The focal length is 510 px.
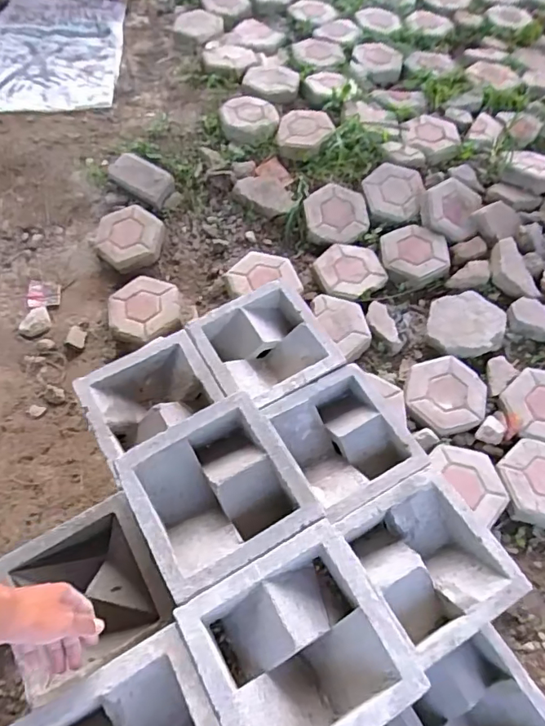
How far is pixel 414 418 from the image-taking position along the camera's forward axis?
132.0 cm

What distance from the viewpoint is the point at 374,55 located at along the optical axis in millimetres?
2276

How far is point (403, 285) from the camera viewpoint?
5.077 feet

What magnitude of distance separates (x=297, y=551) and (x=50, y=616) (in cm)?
26.4

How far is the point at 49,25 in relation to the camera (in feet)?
7.438

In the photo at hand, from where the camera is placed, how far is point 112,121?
5.840 ft

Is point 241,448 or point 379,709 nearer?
point 379,709

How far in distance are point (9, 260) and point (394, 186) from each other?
1.249 metres

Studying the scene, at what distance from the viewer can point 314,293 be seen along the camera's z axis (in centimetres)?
151.2

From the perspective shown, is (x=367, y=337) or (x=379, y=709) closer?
(x=379, y=709)

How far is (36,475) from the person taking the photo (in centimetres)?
127.1

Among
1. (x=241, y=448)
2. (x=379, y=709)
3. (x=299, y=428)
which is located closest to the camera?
(x=379, y=709)

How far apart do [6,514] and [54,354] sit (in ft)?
1.466

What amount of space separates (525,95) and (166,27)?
1535mm

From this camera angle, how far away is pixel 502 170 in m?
1.738

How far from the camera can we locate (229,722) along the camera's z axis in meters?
0.506

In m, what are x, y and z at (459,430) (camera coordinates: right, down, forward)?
(0.477, 0.171, 1.302)

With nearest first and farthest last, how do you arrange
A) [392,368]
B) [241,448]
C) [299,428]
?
[241,448] → [299,428] → [392,368]

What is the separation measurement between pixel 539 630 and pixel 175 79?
7.011ft

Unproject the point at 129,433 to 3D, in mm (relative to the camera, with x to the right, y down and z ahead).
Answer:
(-229, 113, 819)

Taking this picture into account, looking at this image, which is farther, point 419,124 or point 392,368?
point 419,124

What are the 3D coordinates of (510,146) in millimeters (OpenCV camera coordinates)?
(836, -762, 1798)

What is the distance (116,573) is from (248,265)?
3.188 ft
